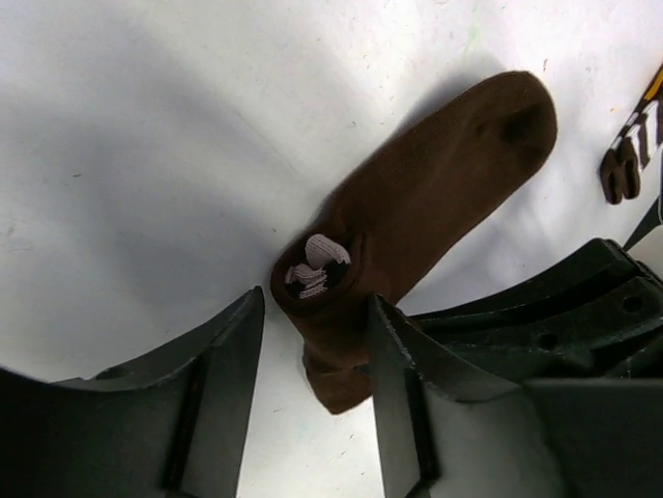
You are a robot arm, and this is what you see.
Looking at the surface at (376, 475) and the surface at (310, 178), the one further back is the surface at (376, 475).
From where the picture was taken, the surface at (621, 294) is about 15.7 centimetres away.
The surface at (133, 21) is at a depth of 9.7 centimetres.
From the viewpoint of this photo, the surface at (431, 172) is 17.2 centimetres away.
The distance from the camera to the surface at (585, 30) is 21.2 centimetres.
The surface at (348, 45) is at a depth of 13.4 centimetres.
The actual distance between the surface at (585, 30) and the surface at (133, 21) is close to 22.5 centimetres.
